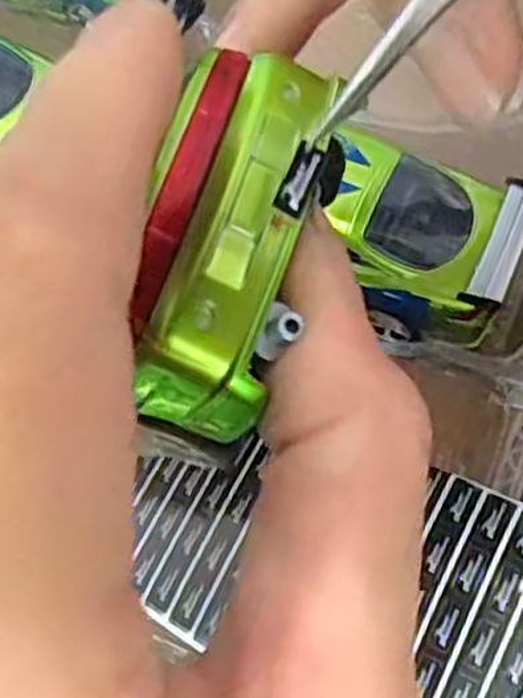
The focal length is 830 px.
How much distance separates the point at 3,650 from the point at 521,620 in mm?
133

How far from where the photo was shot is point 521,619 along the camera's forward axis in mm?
161

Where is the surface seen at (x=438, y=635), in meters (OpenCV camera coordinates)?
(0.034, 0.054, 0.165)

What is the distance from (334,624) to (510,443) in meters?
0.125

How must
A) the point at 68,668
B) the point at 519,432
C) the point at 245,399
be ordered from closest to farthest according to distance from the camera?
the point at 68,668
the point at 245,399
the point at 519,432

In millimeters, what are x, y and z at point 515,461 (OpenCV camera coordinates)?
(58, 25, 196)

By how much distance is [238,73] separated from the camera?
0.355ft

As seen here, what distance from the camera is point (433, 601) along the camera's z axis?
166 mm

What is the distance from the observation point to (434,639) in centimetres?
16.5

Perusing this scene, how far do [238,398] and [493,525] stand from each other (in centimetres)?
8.8

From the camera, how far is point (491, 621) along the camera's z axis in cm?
16.2

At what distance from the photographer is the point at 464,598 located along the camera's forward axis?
0.164 meters

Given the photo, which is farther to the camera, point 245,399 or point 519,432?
point 519,432

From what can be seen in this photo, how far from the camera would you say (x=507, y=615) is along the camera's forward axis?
0.530 feet

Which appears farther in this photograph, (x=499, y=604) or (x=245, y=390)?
(x=499, y=604)

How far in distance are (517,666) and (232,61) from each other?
12.1 cm

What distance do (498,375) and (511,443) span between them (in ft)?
0.055

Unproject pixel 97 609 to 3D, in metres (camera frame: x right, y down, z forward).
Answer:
(-0.010, 0.016, 0.053)

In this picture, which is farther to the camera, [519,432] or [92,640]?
[519,432]

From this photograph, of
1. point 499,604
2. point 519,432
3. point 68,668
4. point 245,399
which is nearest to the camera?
point 68,668

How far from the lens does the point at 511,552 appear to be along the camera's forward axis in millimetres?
164

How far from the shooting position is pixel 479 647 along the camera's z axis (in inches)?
6.41

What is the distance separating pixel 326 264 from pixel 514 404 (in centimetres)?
11.3
